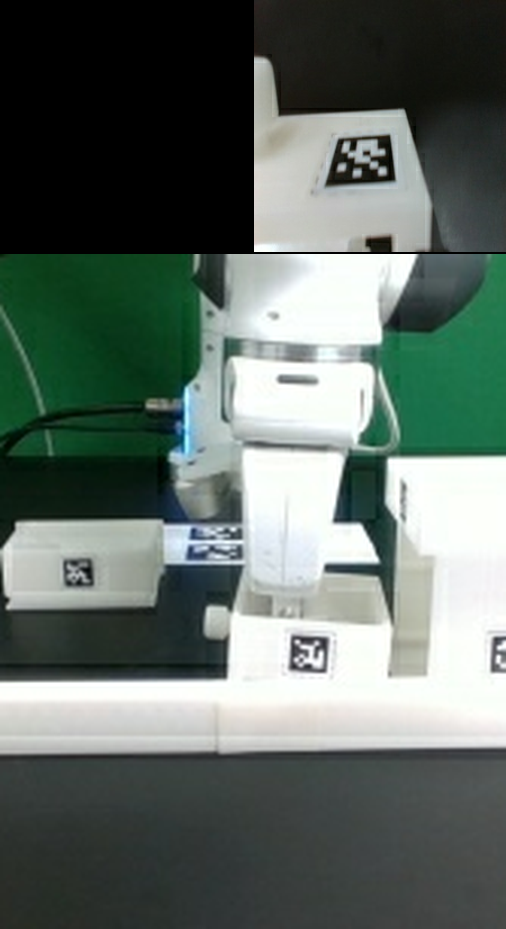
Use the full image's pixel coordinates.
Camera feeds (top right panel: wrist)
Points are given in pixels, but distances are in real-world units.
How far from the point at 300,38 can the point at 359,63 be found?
1.17 inches

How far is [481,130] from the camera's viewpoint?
9.6 centimetres

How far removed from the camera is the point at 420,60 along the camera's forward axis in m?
0.091

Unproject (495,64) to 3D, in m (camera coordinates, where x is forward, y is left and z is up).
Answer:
(0.091, -0.058, 0.017)

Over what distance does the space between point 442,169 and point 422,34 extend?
0.043 meters

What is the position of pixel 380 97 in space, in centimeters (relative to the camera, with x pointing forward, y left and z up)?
(9.4, 0.1, 0.8)

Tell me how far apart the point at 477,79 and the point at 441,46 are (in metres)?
0.021

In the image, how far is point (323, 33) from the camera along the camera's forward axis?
89 mm

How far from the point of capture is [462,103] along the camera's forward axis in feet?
0.309

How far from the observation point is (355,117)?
9.4 cm

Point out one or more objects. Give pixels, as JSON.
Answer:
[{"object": "box", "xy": [361, 160]}]

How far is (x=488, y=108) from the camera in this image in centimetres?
9.4

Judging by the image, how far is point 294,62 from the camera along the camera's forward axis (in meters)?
0.091

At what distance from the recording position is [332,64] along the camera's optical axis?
0.091m

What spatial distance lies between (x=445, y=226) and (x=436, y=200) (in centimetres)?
1.1
